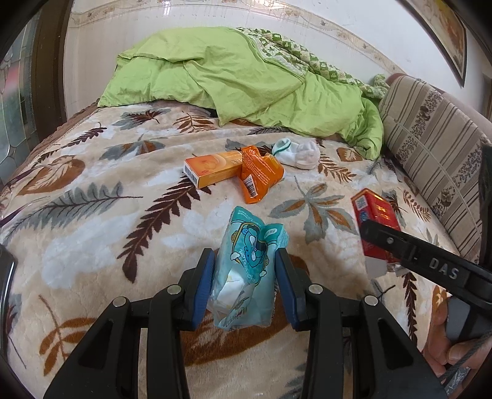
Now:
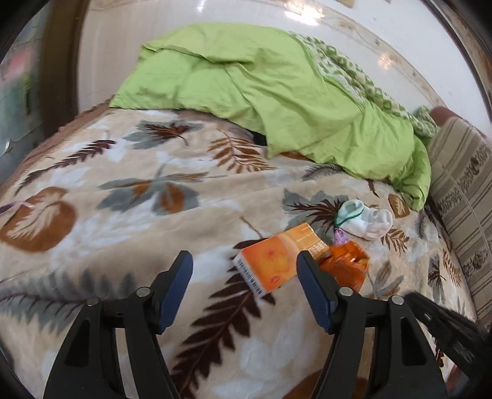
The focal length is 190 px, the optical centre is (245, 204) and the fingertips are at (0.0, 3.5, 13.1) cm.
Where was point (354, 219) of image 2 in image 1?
[284, 152]
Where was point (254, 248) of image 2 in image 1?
[192, 159]
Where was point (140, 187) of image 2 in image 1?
[127, 145]
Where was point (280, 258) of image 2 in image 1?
[210, 163]
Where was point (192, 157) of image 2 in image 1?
[162, 129]
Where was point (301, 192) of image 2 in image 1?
[242, 141]
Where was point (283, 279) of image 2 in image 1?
[211, 172]
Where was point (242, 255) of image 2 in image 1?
[185, 163]
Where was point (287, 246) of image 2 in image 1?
[217, 159]
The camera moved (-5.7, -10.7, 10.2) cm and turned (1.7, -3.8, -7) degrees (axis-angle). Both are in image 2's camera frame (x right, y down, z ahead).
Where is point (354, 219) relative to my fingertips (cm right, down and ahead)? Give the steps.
In image 1: (284, 152)
Lens distortion: too large to triangulate
Estimated depth ≈ 26.1 cm
Right of the camera ≈ 17.2 cm
Down from the camera ≈ 2.4 cm
Offset = (right, down, depth) − fingertips = (17.2, 2.4, 26.1) − (0.0, 3.5, 13.1) = (17.2, -1.1, 13.0) cm
Between the fingers? no
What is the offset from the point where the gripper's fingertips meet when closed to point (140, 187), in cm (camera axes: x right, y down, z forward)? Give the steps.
In image 1: (127, 145)
Lens distortion: too large to triangulate
Estimated depth ≈ 20.9 cm
Right of the camera ≈ -13.0 cm
Down from the camera ≈ -2.1 cm
Offset = (right, down, depth) − fingertips = (-13.0, -2.1, 20.9) − (0.0, 3.5, 13.1) = (-13.0, -5.6, 7.8) cm
Between the fingers? no
